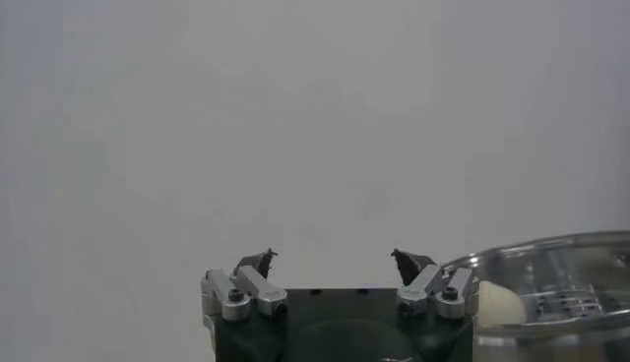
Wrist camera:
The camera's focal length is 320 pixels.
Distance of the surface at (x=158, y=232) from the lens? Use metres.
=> Somewhere near 0.656 metres.
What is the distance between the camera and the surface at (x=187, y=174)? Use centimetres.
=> Around 66.3 centimetres.
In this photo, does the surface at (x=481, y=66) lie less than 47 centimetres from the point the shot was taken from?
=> No
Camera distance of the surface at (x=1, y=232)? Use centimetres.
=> Estimated at 63.1 centimetres.
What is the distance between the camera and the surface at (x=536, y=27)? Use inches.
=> That's 28.5 inches.
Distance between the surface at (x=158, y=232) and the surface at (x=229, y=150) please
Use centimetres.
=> They're about 22.1 centimetres apart.
